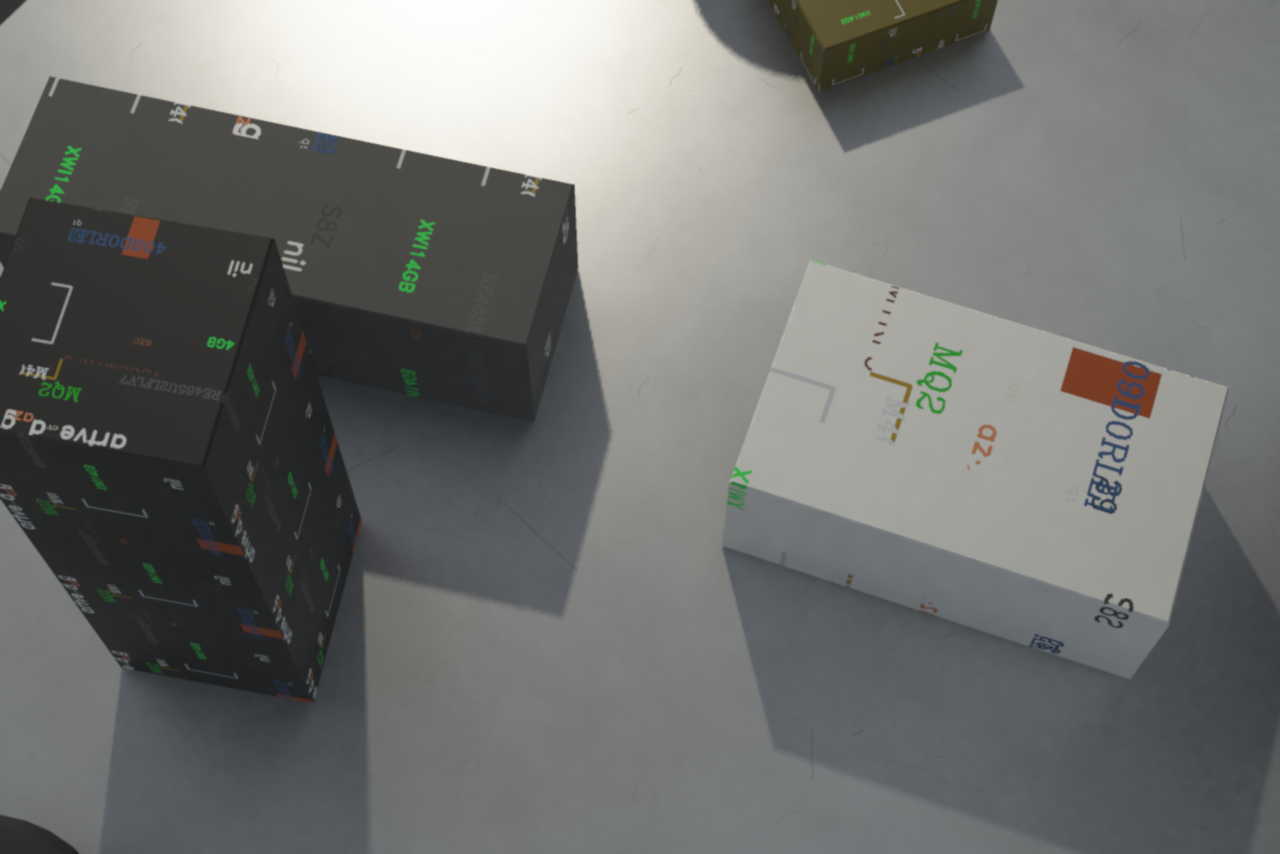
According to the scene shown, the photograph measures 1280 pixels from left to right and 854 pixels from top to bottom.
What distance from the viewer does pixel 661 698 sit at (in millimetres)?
727

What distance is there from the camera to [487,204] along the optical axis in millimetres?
739

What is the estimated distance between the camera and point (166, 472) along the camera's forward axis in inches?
21.44

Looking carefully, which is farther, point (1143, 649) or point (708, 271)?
point (708, 271)

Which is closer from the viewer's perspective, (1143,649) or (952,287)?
(1143,649)

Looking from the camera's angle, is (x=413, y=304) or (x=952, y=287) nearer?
(x=413, y=304)

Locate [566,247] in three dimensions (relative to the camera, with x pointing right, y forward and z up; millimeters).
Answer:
(-27, 757, 67)

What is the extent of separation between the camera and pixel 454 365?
743mm

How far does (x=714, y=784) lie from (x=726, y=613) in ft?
0.209

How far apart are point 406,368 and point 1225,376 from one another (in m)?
0.314

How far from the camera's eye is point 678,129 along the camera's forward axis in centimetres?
82.9

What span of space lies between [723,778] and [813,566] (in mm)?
84

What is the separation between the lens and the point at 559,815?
70.9cm

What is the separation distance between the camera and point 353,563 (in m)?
0.748

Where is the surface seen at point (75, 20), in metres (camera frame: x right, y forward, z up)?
(-0.236, 0.850, 0.170)

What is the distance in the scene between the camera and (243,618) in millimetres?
649

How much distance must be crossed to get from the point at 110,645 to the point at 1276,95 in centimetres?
51.2
